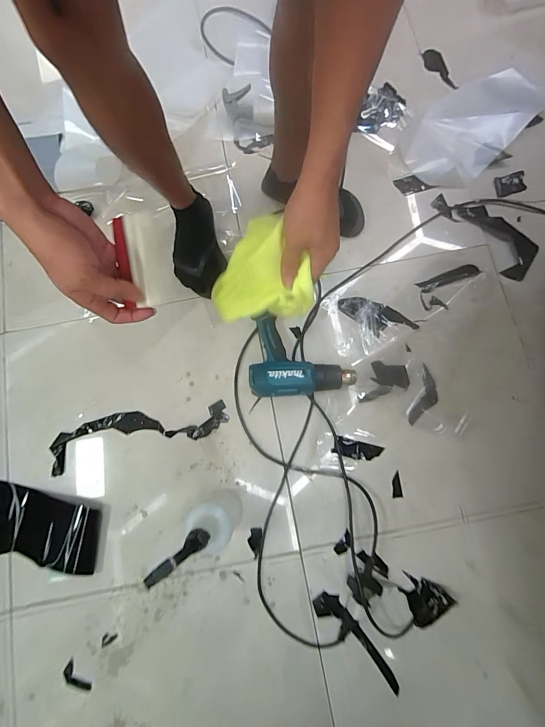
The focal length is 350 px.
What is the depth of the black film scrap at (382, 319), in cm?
84.5
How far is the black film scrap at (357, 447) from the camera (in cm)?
78.7
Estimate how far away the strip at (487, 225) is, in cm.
89.6
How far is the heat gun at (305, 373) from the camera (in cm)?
79.4
